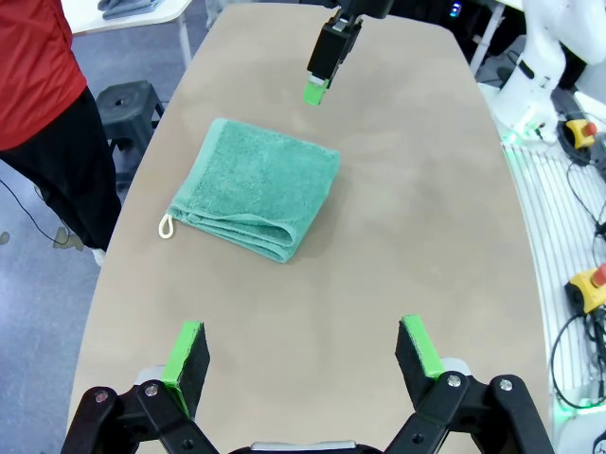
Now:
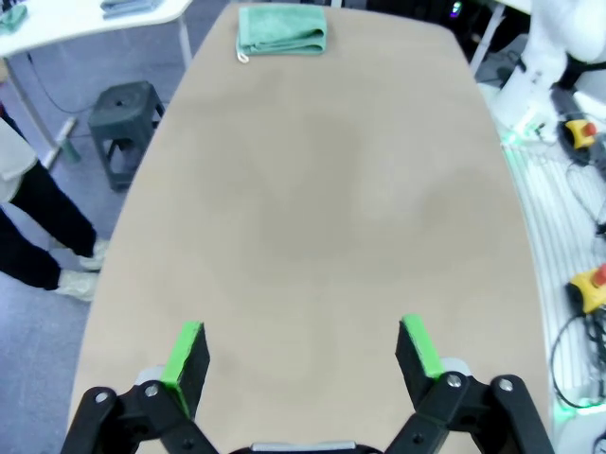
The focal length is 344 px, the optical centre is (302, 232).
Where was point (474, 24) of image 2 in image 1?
[474, 24]
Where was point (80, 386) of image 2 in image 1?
[79, 386]
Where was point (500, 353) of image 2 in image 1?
[500, 353]
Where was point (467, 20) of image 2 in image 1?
[466, 21]
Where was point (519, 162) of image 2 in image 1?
[520, 161]
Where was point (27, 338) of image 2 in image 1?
[27, 338]
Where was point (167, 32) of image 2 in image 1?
[166, 32]
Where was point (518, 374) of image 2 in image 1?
[518, 374]
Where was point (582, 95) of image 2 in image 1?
[583, 94]
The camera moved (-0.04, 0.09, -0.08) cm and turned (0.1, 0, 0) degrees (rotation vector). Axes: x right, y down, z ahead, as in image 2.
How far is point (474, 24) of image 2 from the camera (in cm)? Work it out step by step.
In image 1: (474, 24)
Lens distortion: too large to triangulate
Depth by eye ≈ 202.4 cm
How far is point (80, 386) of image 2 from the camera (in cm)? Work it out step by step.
In image 1: (79, 386)
Lens distortion: too large to triangulate
Depth by eye ≈ 31.7 cm
